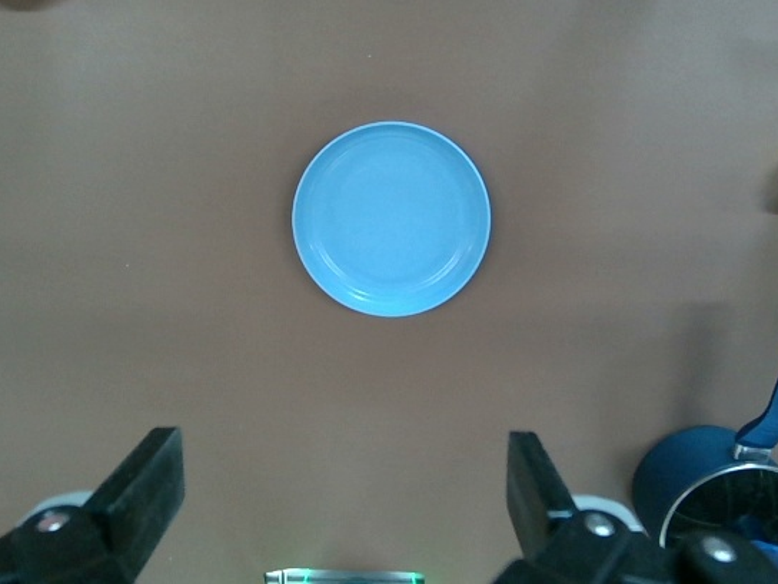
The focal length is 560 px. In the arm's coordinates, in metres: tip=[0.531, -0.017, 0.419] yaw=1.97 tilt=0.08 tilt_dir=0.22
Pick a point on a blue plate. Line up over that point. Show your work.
Blue plate: pixel (391, 218)
Going straight down, the gripper lands at: (378, 220)
Gap right in the picture ≈ 0.013 m
Gap up in the picture ≈ 0.002 m
Picture right, in the arm's axes = (cos(yaw), sin(yaw)) = (cos(1.97), sin(1.97)) = (-0.389, 0.921)
Picture up, in the arm's axes = (-sin(yaw), cos(yaw)) = (-0.921, -0.389)
Move = gap right * picture right + gap up * picture up = 0.013 * (-0.389, 0.921) + 0.002 * (-0.921, -0.389) = (-0.007, 0.011) m
New position = tip + move = (0.531, -0.017) + (-0.007, 0.011) = (0.524, -0.006) m
Distance to move = sqrt((-0.007)^2 + 0.011^2) = 0.013 m
Lined up already (within 0.02 m)? 0.013 < 0.02, so yes
